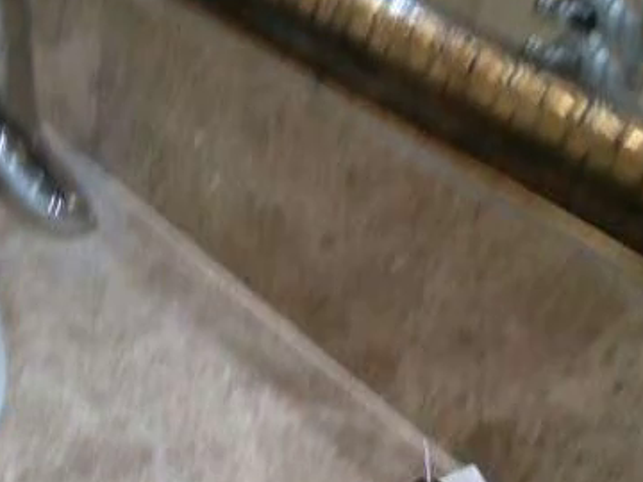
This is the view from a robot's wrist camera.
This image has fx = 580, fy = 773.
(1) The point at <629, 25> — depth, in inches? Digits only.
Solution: 39.2
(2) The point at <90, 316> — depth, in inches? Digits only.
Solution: 14.5
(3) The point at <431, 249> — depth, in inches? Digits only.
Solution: 13.1
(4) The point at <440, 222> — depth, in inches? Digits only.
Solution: 12.9
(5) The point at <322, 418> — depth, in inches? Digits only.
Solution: 13.5
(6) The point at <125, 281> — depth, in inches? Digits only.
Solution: 16.0
